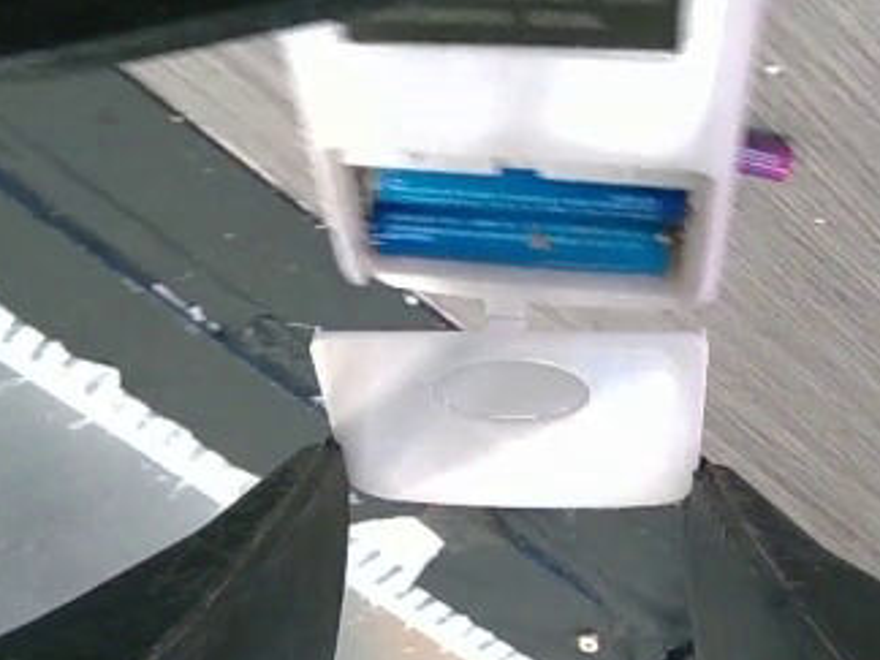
What's the real length of the small white square cover, longest dimension? Answer in inches.
Answer:
2.0 in.
